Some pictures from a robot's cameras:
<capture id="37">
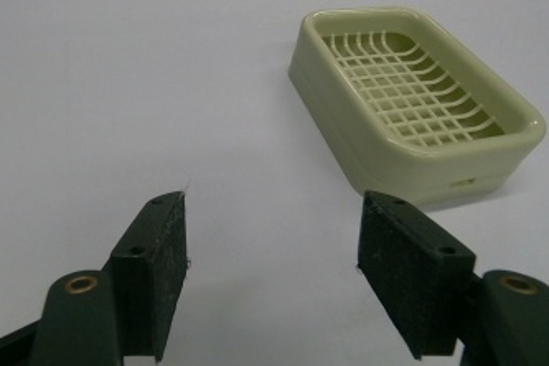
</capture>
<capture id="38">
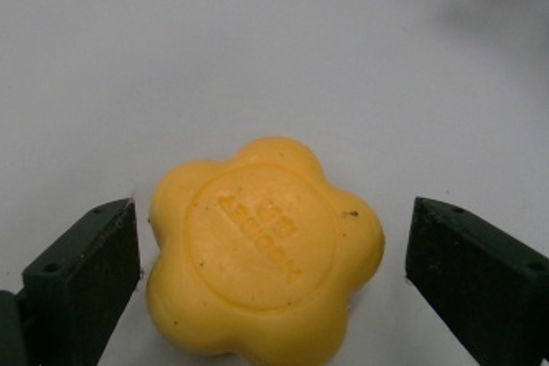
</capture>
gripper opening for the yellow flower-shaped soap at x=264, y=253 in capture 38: 2 inches
